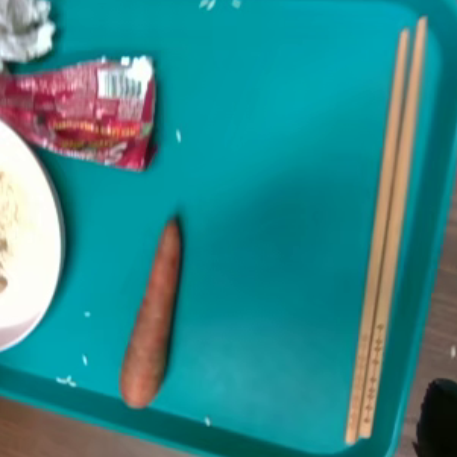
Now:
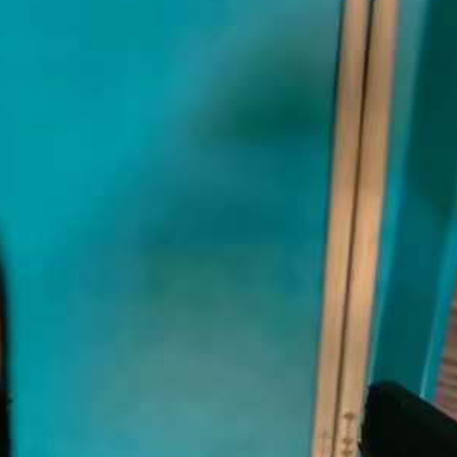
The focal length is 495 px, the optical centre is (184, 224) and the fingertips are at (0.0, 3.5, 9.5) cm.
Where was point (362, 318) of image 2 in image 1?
[390, 272]
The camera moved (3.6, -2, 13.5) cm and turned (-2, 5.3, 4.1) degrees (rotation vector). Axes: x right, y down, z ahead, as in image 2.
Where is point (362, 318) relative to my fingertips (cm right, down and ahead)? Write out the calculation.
In image 1: (390, 272)
Lens distortion: small
With the camera's turn undone = (390, 272) rotated by (2, -5.3, -4.1) degrees = (340, 241)
Parallax in y = 241 - 318 = -77 px
Pixels from centre = 241 - 224 = 17 px
Depth = (focal length * move down - pixels from centre * move ahead) / parallax = (495 * (-2) - 17 * 13.5) / (-77) = (-990 - 229.5) / (-77) = -1219.5 / (-77) = 15.8 cm
Right of the camera = (x - centre x) * depth / focal length = (362 - 184) * 15.8 / 495 = 5.7 cm
Down from the camera = (y - centre y) * depth / focal length = (318 - 224) * 15.8 / 495 = 3.0 cm
Offset = (right, down, depth) - fingertips = (5.7, 3.0, 15.8) - (0.0, 3.5, 9.5) = (5.7, -0.5, 6.3) cm
Would closing now pinch that exact spot? no
